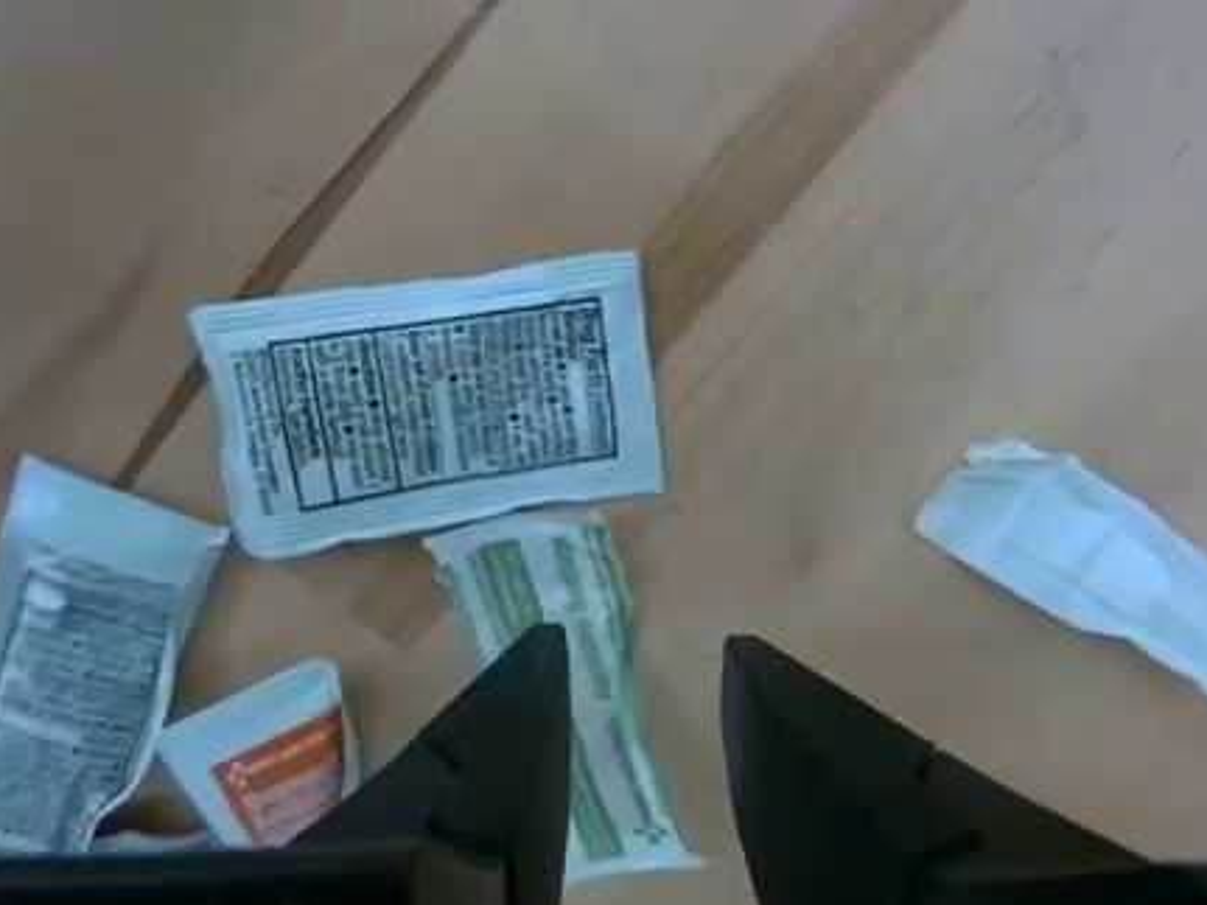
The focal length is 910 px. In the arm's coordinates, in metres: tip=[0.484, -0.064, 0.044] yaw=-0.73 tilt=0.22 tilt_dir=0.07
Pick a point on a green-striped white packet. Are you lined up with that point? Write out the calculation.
Green-striped white packet: at (530, 570)
Going straight down, the gripper lands at: (623, 622)
Error right in the image ≈ -0.013 m
Error up in the image ≈ 0.009 m
Image right, in the arm's axes = (cos(yaw), sin(yaw)) = (cos(-0.73), sin(-0.73)) = (0.745, -0.667)
Image up, in the arm's axes = (-sin(yaw), cos(yaw)) = (0.667, 0.745)
Move = error right × image right + error up × image up = -0.013 × (0.745, -0.667) + 0.009 × (0.667, 0.745) = (-0.004, 0.015) m
Goal = tip + move = (0.484, -0.064) + (-0.004, 0.015) = (0.480, -0.049) m
Distance to move = √((-0.004)² + 0.015²) = 0.016 m
Lined up (within 0.02 m)? 0.016 < 0.02, so yes
